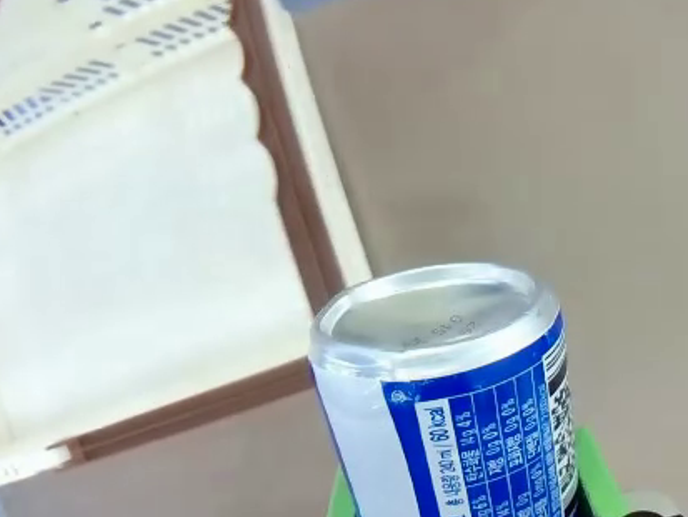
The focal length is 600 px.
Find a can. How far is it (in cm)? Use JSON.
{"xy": [438, 364], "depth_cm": 10.1}
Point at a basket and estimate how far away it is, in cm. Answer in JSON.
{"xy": [139, 235], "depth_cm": 40.2}
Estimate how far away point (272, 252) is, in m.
0.412
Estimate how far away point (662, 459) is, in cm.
45.1
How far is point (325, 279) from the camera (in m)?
0.223
